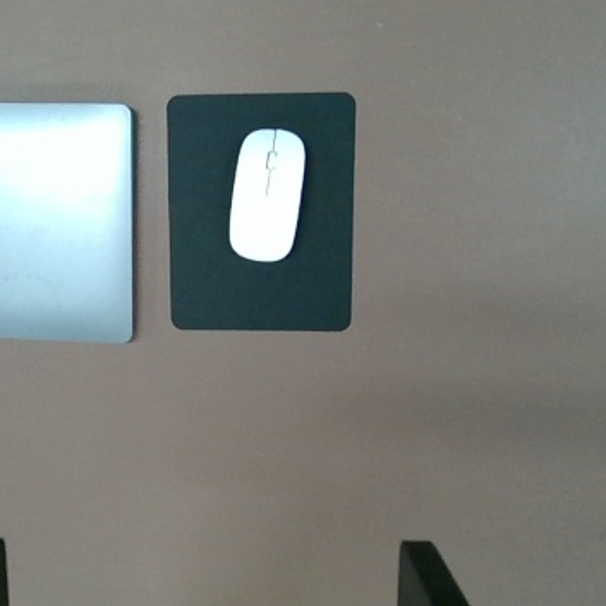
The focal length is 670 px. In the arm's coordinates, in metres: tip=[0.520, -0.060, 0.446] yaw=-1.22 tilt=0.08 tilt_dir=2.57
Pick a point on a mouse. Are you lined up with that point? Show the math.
Mouse: pixel (266, 191)
Spot straight below the gripper: (266, 322)
Error right in the picture ≈ 0.003 m
Error up in the picture ≈ 0.117 m
Picture right, in the arm's axes = (cos(yaw), sin(yaw)) = (cos(-1.22), sin(-1.22)) = (0.344, -0.939)
Picture up, in the arm's axes = (-sin(yaw), cos(yaw)) = (0.939, 0.344)
Move = error right · picture right + error up · picture up = 0.003 · (0.344, -0.939) + 0.117 · (0.939, 0.344) = (0.111, 0.037) m
New position = tip + move = (0.520, -0.060) + (0.111, 0.037) = (0.631, -0.023) m
Length of the move = √(0.111² + 0.037²) = 0.117 m
Lined up (within 0.02 m)? 0.117 ≥ 0.02, so no
